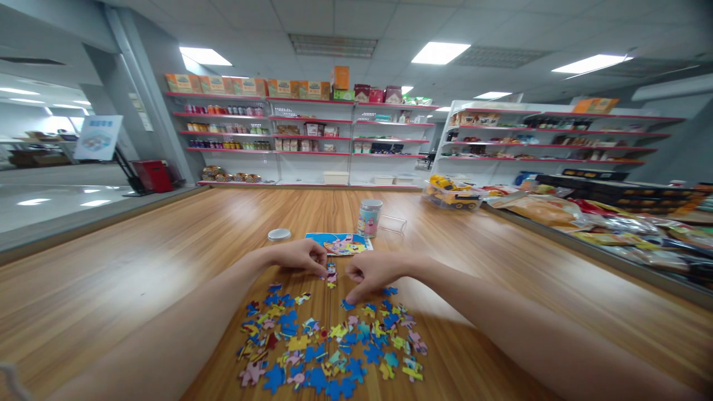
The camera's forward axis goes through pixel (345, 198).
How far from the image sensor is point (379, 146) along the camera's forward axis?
272.1 cm

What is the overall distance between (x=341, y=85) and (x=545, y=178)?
232.7 cm

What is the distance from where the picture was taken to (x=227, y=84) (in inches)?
81.63

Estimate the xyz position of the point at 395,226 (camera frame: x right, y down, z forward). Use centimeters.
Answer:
(15.3, 11.4, 53.0)

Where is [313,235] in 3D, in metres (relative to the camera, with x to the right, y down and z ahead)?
(-0.081, 0.130, 0.450)

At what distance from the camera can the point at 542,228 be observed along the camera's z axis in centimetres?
52.0

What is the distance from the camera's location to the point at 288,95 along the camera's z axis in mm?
2237

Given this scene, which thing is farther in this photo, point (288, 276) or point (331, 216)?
point (331, 216)

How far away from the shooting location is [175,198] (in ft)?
2.30

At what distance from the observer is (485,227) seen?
20.54 inches

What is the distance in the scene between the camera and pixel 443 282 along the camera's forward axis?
0.22 m

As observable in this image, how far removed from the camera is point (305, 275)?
317 mm

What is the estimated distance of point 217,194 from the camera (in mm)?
770

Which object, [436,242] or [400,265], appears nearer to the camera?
[400,265]

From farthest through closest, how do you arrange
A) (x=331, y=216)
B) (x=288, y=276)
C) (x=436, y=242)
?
(x=331, y=216), (x=436, y=242), (x=288, y=276)

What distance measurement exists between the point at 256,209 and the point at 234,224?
0.398 ft

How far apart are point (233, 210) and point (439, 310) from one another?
0.66 metres

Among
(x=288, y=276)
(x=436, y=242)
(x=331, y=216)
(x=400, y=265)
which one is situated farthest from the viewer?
(x=331, y=216)

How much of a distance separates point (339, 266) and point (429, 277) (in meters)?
0.17

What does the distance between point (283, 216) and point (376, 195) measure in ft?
1.44

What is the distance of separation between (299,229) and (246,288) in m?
0.25

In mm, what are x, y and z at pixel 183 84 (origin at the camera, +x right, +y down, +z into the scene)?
(-1866, -1737, 2003)

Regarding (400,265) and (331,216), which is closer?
(400,265)
